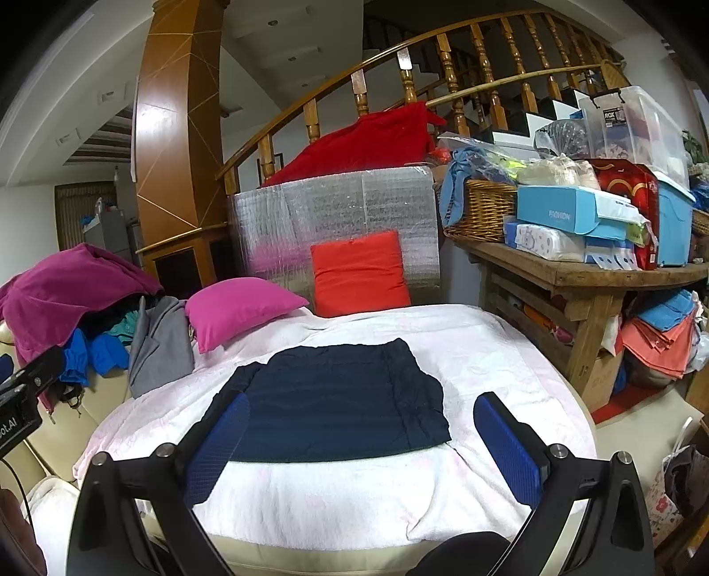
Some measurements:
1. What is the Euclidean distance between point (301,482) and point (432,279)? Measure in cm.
111.5 cm
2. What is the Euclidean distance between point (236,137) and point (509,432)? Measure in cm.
502.8 cm
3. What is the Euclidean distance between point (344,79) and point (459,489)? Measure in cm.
161.7 cm
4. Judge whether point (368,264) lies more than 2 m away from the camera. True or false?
False
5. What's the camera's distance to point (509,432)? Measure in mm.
79 mm
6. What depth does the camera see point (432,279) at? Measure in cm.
130.2 cm
